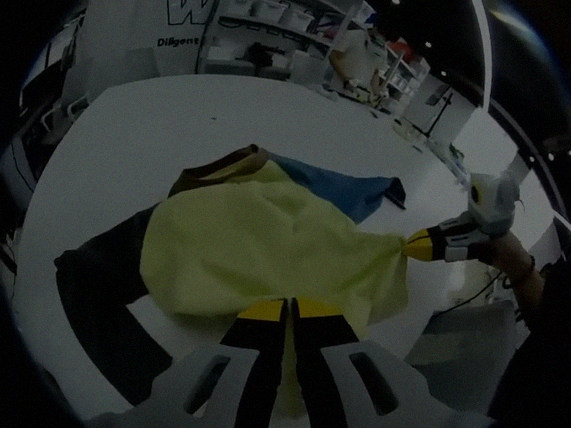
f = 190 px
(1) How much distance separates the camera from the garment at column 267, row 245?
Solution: Roughly 0.220 m
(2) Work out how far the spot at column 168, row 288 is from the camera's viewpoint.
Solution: Roughly 0.146 m
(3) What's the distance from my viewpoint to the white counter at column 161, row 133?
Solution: Roughly 0.302 m
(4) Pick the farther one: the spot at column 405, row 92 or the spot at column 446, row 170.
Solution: The spot at column 405, row 92
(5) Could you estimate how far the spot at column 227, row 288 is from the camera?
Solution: Roughly 0.171 m
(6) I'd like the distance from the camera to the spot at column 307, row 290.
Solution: Roughly 0.202 m
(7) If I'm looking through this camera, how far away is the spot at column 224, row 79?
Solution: Roughly 0.667 m
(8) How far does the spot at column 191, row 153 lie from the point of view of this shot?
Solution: Roughly 0.291 m
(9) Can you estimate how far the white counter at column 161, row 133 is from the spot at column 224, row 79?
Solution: Roughly 0.579 m
